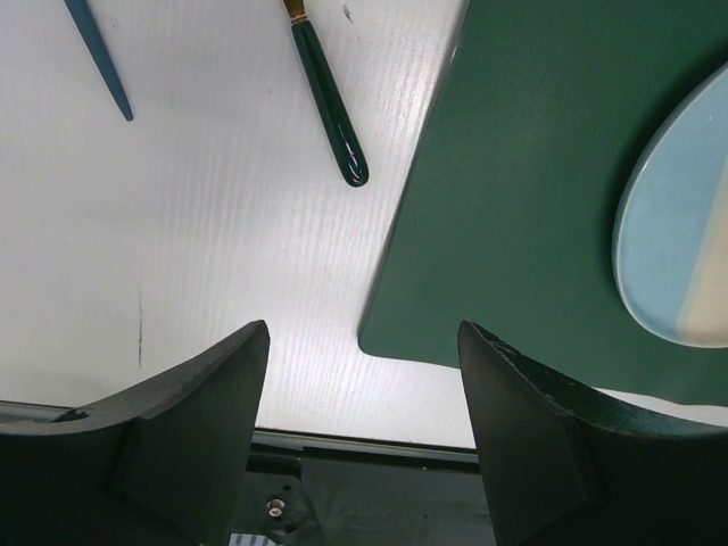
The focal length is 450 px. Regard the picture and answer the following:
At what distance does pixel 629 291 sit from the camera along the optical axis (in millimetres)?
282

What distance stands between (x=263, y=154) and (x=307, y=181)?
0.03m

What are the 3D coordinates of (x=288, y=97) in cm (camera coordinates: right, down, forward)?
(-3.8, -8.9, 21.6)

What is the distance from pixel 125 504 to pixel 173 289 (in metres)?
0.21

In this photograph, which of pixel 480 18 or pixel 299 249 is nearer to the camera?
pixel 480 18

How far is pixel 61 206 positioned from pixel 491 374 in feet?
0.77

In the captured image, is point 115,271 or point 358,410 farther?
point 358,410

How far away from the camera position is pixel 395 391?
1.047ft

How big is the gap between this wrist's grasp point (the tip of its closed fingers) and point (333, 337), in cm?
14.4

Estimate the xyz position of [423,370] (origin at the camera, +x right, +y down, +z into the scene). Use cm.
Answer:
(4.0, 6.3, 31.1)

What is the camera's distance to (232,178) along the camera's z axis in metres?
0.23

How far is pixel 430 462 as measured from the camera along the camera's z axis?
1.182ft

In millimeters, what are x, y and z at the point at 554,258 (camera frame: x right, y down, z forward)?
(116, -13, 276)

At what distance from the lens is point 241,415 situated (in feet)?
0.40

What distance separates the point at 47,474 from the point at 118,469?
1.2cm

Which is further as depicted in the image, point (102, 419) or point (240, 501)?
point (240, 501)

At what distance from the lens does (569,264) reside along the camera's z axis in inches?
10.98

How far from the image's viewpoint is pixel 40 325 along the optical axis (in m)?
0.27

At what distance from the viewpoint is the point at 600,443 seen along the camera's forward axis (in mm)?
60

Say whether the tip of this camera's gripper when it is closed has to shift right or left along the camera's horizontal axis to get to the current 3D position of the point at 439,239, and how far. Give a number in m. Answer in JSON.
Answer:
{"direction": "right", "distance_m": 0.044}

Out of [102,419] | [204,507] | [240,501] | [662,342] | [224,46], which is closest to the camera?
[102,419]

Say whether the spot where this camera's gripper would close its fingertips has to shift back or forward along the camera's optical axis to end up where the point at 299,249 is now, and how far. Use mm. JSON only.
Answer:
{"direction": "forward", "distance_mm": 107}

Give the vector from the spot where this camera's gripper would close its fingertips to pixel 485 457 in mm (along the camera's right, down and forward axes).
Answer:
(34, 31, -30)

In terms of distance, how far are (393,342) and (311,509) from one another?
0.17 metres

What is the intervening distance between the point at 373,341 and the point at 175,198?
14.7cm

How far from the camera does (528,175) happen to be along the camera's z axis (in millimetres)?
247

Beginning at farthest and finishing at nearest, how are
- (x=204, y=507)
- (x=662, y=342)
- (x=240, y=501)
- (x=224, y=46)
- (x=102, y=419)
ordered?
(x=240, y=501) → (x=662, y=342) → (x=224, y=46) → (x=204, y=507) → (x=102, y=419)
